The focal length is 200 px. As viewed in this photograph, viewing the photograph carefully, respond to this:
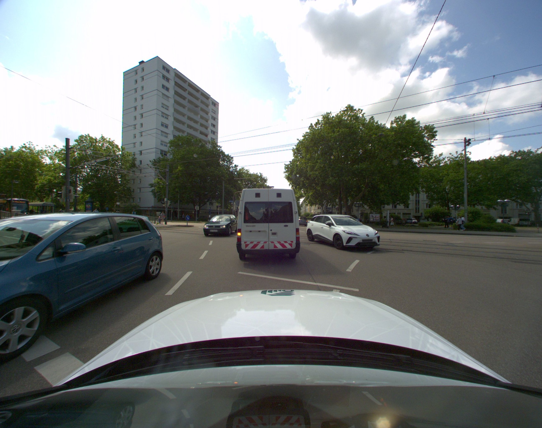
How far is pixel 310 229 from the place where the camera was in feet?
36.9

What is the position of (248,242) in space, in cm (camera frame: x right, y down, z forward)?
(-76, 85, 594)

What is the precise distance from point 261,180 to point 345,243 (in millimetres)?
70497

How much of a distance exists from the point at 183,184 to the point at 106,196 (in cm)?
2399

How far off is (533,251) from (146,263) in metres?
14.5

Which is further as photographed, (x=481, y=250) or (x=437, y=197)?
(x=437, y=197)

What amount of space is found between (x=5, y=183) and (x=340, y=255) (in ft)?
273

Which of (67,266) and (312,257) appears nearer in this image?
(67,266)

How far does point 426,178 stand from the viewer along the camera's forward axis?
4915 cm

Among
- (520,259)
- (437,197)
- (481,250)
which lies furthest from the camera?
(437,197)

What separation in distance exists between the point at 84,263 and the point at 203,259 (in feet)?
13.0

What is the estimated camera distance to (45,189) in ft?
157

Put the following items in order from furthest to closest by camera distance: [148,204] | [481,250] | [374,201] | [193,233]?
[148,204]
[374,201]
[193,233]
[481,250]

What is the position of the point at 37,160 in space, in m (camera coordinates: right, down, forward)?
(-60.76, -13.16, 51.83)

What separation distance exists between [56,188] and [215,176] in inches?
1539

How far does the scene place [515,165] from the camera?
42.6 meters

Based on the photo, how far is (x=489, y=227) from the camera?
23.9 m

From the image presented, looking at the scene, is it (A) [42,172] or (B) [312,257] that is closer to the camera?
(B) [312,257]

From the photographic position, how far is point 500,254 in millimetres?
7822

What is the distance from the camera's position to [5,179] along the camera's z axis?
159 feet

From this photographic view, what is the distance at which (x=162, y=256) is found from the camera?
5133 millimetres

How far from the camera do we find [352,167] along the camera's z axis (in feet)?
95.4

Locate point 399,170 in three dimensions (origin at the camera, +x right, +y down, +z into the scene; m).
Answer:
(16.27, -5.50, 26.53)
